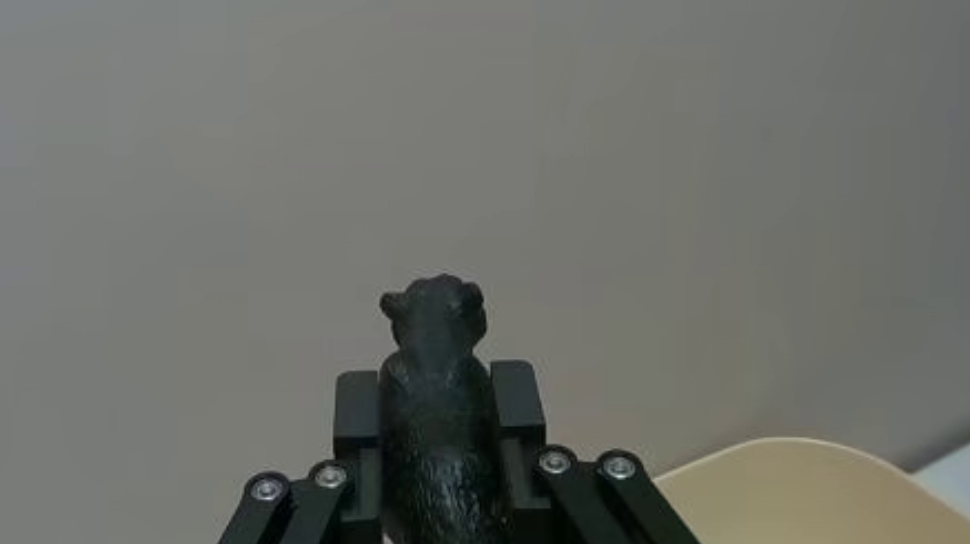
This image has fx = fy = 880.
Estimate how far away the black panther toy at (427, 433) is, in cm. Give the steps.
Real span ≈ 2.3 cm
Endpoints: (381, 442), (499, 420)
Apparent span = √((499 - 381)² + (442 - 420)²) = 120 px
Depth = focal length × real span / apparent span = 880 × 2.3 / 120 = 16.9 cm
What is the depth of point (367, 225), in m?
0.263
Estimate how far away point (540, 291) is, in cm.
30.7
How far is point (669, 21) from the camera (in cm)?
28.6
